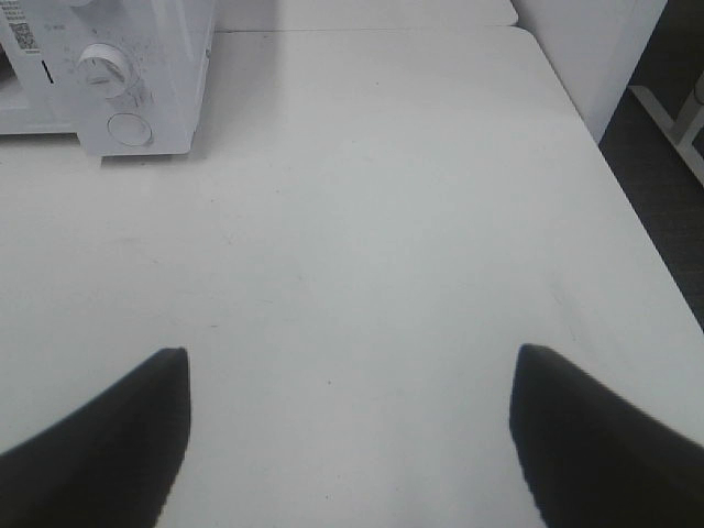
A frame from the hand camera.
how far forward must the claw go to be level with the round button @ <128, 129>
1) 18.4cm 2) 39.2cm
2
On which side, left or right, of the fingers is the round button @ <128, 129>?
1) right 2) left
2
